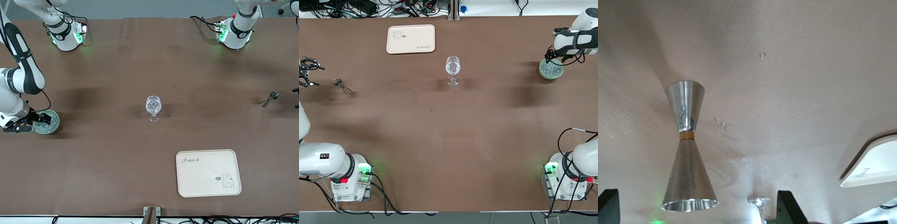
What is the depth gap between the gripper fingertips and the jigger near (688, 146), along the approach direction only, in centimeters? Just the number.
7.9
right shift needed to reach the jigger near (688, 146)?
Nope
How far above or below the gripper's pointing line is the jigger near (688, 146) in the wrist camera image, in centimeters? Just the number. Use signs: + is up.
1.8
